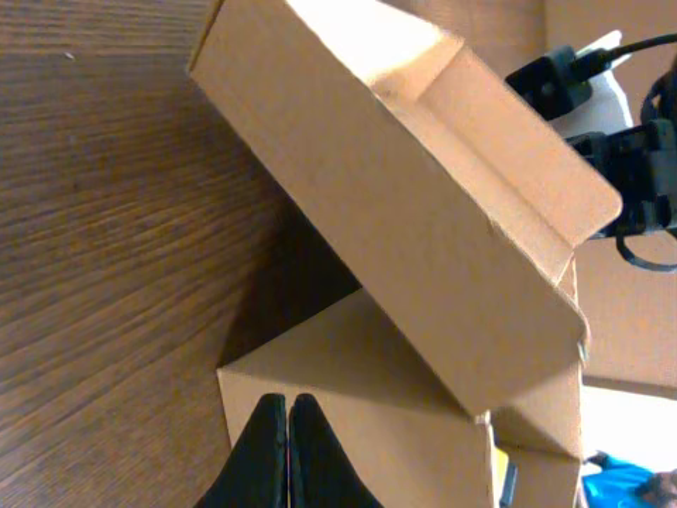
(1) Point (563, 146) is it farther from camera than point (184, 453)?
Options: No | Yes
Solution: Yes
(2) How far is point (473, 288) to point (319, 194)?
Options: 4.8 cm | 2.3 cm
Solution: 4.8 cm
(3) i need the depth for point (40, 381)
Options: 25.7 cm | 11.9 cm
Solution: 11.9 cm
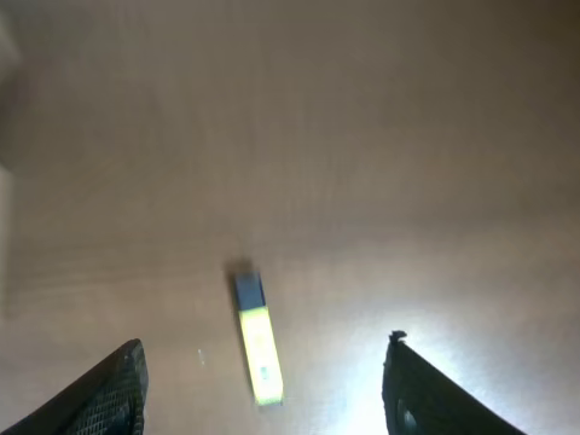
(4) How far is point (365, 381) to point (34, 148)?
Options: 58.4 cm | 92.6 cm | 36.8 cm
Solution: 36.8 cm
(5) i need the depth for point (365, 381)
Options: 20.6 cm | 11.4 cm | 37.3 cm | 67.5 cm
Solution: 37.3 cm
